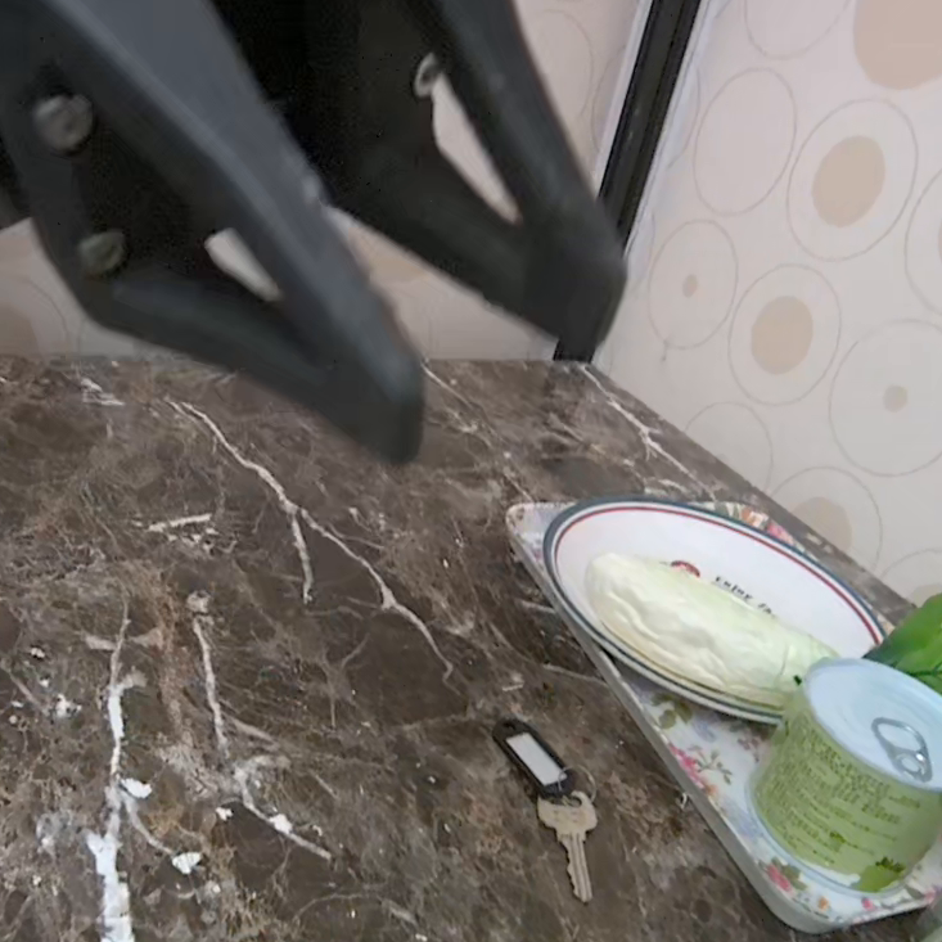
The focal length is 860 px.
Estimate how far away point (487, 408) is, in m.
0.721
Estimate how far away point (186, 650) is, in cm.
41.0
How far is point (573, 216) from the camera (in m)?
0.111
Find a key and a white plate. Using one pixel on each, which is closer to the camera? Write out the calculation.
Key: at (567, 814), depth ~ 37.4 cm
White plate: at (661, 530), depth ~ 56.1 cm
Depths: 37.4 < 56.1
Closer to the camera: key
